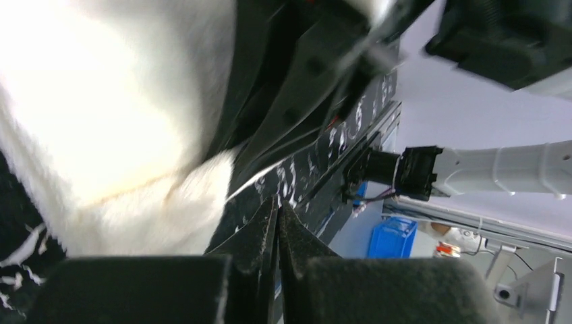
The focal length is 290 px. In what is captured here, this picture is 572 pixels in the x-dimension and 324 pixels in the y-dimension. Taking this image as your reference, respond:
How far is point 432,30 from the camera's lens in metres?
0.629

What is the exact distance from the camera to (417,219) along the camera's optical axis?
0.839 m

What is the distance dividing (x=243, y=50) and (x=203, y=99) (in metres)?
0.049

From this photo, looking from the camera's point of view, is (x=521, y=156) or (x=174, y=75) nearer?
(x=174, y=75)

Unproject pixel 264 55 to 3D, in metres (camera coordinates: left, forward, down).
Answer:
(0.007, 0.136, -0.051)

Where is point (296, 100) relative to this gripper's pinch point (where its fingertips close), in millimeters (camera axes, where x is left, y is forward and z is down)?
(-9, -11, -49)

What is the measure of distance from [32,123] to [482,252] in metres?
1.023

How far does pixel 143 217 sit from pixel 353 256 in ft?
1.945

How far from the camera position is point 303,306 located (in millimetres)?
31

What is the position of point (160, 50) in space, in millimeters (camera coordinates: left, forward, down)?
(61, 148, -58)

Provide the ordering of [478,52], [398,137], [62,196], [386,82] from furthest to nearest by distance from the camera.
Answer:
[398,137]
[386,82]
[478,52]
[62,196]

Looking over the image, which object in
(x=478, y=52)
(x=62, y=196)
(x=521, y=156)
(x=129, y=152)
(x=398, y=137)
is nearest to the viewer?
(x=62, y=196)

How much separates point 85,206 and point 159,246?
37 millimetres

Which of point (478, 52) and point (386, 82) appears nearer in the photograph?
point (478, 52)

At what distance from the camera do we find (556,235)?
2.224 ft

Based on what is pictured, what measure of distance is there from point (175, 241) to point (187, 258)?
12.3 cm

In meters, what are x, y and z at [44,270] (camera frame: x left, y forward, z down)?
(0.108, 0.132, 0.048)

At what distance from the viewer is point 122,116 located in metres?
0.138

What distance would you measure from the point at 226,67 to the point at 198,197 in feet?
0.289

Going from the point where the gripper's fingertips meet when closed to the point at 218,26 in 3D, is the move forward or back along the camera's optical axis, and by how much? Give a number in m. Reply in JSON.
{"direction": "forward", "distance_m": 0.031}

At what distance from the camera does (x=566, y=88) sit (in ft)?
0.616

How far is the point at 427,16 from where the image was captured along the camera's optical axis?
0.622 meters

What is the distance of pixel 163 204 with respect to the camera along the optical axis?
149 mm

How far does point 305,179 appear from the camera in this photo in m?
0.355

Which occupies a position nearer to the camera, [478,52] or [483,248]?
[478,52]

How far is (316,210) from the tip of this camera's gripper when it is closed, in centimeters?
26.6

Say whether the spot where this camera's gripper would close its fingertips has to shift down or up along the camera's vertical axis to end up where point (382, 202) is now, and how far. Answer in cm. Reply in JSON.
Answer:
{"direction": "down", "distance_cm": 8.8}
